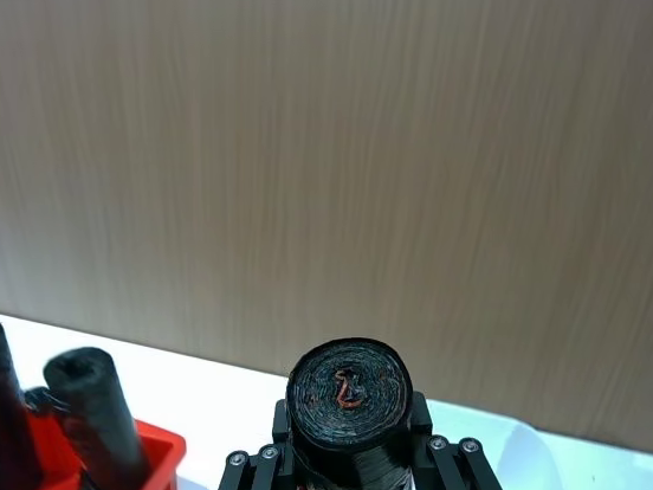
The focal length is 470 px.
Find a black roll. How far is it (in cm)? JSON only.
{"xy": [348, 389], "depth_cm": 13.9}
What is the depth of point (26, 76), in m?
0.46
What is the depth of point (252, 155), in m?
0.45
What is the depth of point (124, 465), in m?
0.32
